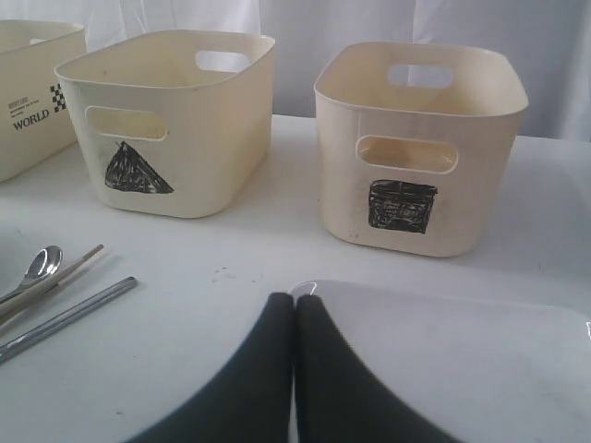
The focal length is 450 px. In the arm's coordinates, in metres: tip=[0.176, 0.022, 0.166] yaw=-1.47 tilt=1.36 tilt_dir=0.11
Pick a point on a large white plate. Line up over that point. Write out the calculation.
Large white plate: pixel (479, 360)
Going straight down, the gripper lands: below the image
Error right in the image: about 0.130 m
Error up in the image: about 0.134 m
Image right, in the arm's axes = (cos(yaw), sin(yaw)) = (cos(-1.47), sin(-1.47)) = (0.101, -0.995)
Image up, in the arm's axes = (-sin(yaw), cos(yaw)) = (0.995, 0.101)
Move = error right * image right + error up * image up = 0.130 * (0.101, -0.995) + 0.134 * (0.995, 0.101) = (0.146, -0.116) m
Goal = tip + move = (0.176, 0.022) + (0.146, -0.116) = (0.322, -0.094) m
Length of the move = sqrt(0.146^2 + (-0.116)^2) = 0.186 m
Lined up before moving (within 0.02 m)? 0.186 >= 0.02, so no
